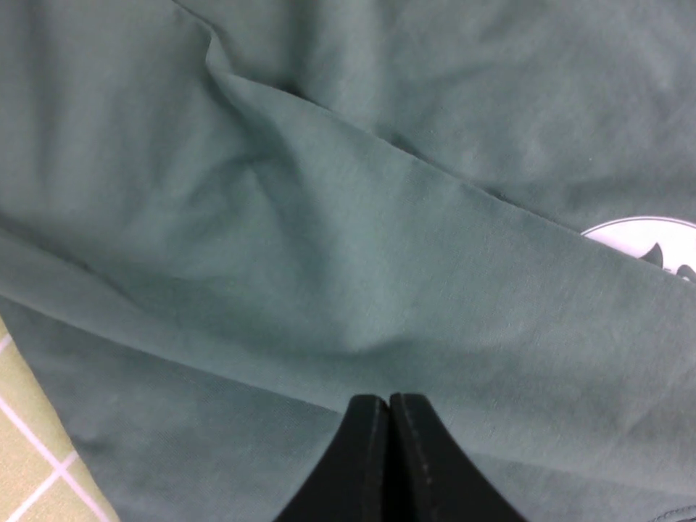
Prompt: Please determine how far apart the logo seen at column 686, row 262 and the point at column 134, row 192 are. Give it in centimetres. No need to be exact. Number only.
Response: 20

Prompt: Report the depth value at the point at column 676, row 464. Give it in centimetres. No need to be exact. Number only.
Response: 21

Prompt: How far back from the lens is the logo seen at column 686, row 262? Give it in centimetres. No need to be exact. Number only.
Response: 22

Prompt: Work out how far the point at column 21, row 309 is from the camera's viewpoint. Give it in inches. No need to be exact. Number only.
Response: 10

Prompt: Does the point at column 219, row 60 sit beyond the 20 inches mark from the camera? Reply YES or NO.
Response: NO

